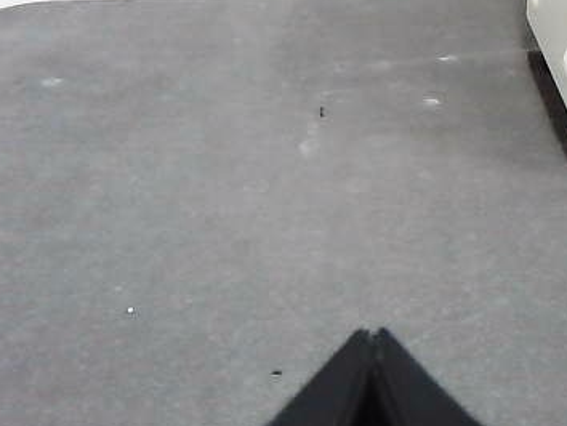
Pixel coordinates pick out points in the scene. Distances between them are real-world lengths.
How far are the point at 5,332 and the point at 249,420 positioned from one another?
0.123 meters

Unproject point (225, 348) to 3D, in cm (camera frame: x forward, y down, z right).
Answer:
(30.9, 5.6, -2.4)

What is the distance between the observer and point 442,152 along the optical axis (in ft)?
1.415

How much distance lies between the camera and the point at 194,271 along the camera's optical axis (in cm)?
35.5

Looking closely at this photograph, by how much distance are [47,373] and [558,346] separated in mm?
207

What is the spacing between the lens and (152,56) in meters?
0.602

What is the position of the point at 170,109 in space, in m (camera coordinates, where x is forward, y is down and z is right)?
(0.514, -0.071, -0.077)

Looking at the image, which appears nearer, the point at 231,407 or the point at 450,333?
the point at 231,407

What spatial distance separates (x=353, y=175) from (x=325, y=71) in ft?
0.523

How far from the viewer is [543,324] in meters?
0.300

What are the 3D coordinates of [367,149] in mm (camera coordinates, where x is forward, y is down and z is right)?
(443, -39, 51)

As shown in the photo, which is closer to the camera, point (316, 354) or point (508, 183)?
point (316, 354)

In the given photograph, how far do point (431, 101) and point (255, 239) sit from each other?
0.190m

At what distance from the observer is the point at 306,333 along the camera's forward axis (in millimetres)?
311

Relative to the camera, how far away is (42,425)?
285 millimetres

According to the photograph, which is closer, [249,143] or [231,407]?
[231,407]

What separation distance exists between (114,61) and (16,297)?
0.970ft

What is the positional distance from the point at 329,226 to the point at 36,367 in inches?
5.89

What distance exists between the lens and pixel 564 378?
27.3 cm

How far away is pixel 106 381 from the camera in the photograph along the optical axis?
0.300m

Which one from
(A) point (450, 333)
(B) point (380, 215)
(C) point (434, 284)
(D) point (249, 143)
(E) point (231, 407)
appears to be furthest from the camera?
(D) point (249, 143)

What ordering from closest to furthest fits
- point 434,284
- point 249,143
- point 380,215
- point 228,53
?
1. point 434,284
2. point 380,215
3. point 249,143
4. point 228,53

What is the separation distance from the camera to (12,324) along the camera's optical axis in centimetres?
33.6
